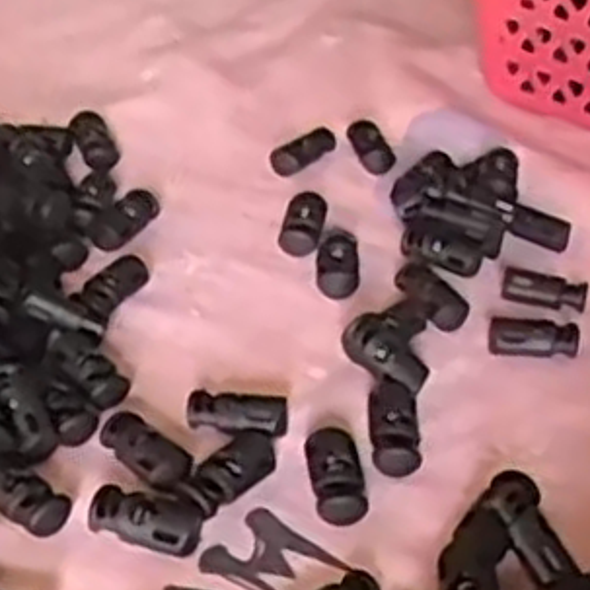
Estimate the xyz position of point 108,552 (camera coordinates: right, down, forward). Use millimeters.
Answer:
(-46, 63, 312)

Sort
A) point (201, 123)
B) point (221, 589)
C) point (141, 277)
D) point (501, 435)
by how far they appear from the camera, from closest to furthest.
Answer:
point (221, 589)
point (501, 435)
point (141, 277)
point (201, 123)

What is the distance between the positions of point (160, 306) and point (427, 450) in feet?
0.335

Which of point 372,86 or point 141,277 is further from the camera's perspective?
point 372,86

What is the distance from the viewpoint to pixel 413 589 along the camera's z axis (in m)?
0.305

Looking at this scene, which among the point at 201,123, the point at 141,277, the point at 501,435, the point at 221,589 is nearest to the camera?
the point at 221,589

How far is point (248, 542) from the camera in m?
0.317

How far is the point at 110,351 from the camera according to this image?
1.242 feet

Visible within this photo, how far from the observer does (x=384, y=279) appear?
1.338 ft

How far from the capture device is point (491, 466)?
0.338 m

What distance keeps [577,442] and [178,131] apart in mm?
209

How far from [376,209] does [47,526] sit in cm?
18.5

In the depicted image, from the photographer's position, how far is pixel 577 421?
35.6 centimetres

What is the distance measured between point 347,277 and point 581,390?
0.273 feet

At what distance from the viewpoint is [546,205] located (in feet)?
1.443

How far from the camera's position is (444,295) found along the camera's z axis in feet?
1.279

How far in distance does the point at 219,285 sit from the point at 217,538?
10.9 cm

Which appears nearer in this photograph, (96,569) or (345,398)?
(96,569)

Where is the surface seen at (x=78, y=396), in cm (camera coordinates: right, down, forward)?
(-6.1, 2.8, 35.3)

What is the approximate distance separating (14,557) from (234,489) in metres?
0.056

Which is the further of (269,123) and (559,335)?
(269,123)

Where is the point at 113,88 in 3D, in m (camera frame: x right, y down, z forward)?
(-0.074, -0.085, 0.507)

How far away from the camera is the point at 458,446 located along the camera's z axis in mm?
347
